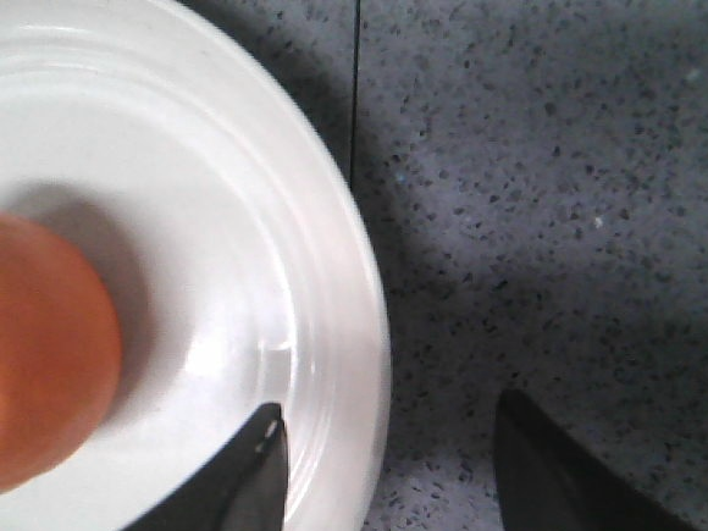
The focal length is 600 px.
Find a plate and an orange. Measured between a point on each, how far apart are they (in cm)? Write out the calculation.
Plate: at (153, 145), depth ≈ 17.3 cm
Orange: at (61, 350), depth ≈ 14.2 cm
Gap in the image plane ≈ 5.6 cm
Depth gap = 17.3 − 14.2 = 3.1 cm
Total distance = √(gap in the image plane² + depth gap²) = √(5.6² + 3.1²) = 6.4 cm
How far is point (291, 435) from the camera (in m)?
0.171
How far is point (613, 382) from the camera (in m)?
0.165
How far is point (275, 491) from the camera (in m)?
0.100
